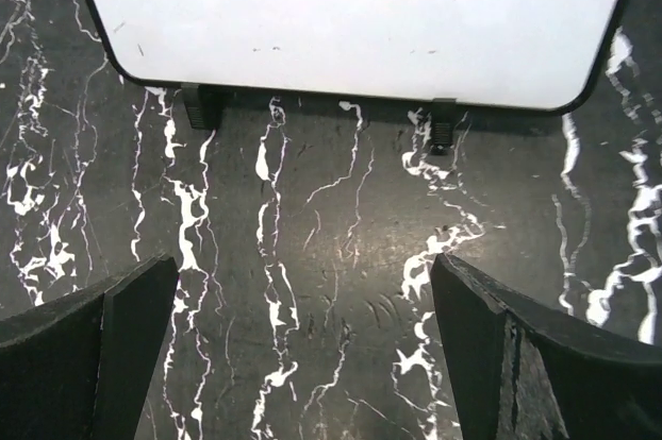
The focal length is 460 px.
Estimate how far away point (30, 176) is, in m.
0.340
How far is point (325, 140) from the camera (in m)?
0.312
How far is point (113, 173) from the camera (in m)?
0.330
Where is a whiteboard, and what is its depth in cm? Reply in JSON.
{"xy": [469, 27], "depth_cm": 23.9}
